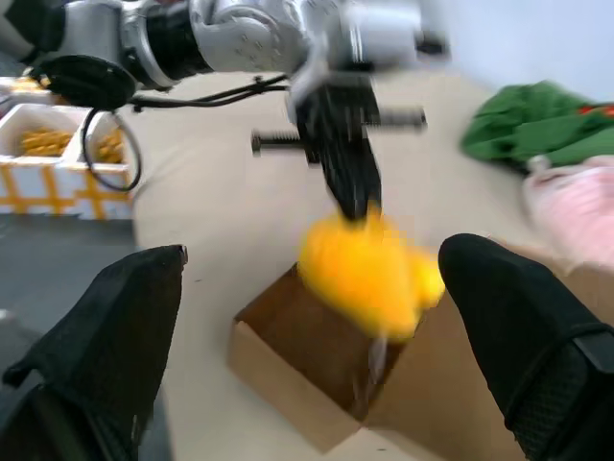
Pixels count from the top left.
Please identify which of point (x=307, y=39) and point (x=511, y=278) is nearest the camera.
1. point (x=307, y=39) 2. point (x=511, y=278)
2
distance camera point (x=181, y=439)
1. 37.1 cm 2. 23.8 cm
2
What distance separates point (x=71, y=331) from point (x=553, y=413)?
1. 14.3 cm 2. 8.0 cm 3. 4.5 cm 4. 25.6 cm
2
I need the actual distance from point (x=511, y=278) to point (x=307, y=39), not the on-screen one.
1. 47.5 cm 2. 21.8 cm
2
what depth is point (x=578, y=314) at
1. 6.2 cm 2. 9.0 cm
1
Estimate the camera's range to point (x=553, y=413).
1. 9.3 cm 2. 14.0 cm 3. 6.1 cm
3
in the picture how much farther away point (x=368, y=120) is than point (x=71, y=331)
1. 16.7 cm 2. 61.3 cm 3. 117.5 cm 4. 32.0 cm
1
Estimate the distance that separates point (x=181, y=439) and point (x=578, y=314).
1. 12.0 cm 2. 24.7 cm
2
